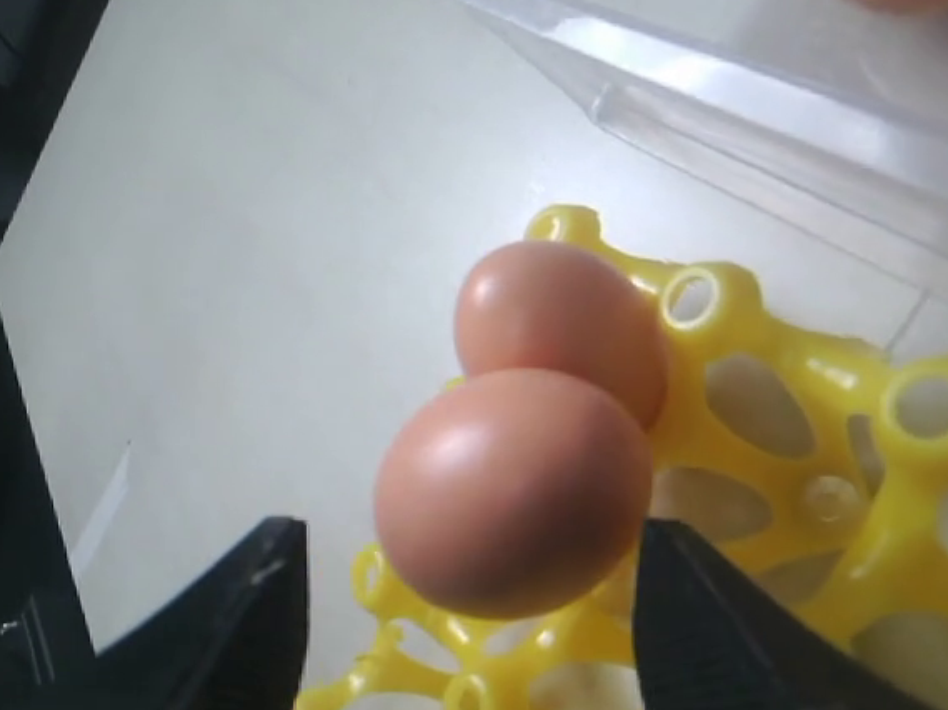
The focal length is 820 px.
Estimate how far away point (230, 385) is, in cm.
36.9
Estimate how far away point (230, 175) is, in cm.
41.6
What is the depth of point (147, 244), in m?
0.471
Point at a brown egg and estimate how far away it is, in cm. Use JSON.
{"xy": [513, 484], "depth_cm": 12.4}
